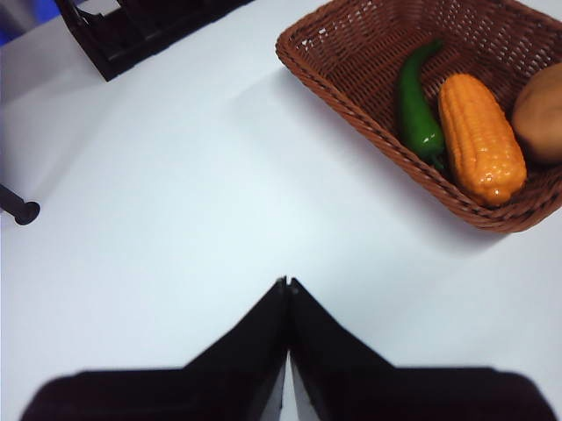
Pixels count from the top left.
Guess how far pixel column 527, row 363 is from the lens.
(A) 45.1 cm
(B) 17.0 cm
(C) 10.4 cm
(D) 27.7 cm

D

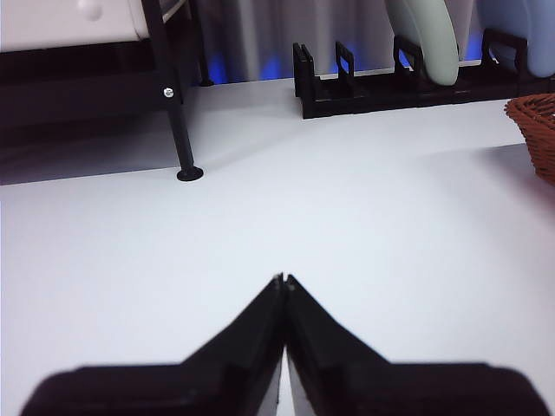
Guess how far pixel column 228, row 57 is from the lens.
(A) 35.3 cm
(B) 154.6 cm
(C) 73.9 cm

C

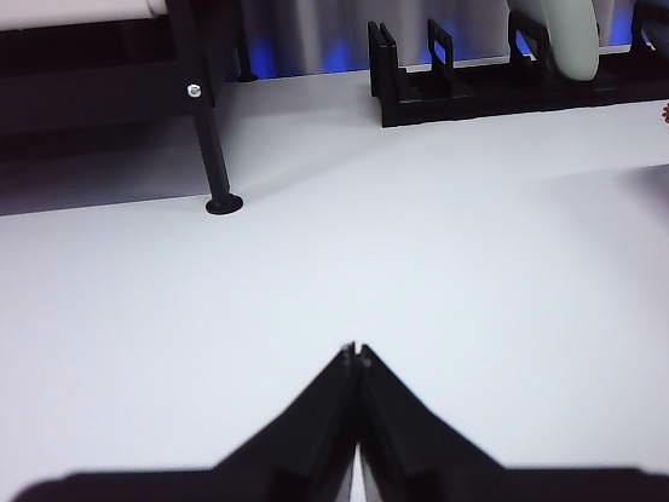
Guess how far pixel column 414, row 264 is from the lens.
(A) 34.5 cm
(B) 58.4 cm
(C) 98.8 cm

A

